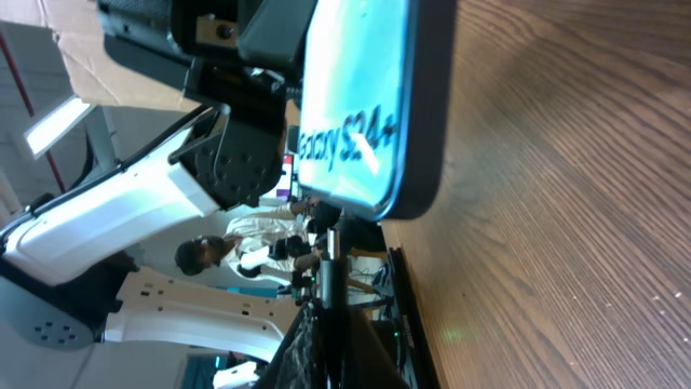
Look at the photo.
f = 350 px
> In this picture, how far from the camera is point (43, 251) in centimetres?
29.4
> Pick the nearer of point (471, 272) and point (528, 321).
point (528, 321)
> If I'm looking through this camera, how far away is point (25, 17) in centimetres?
65.1
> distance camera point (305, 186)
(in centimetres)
10.5
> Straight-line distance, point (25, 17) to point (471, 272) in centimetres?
88.0
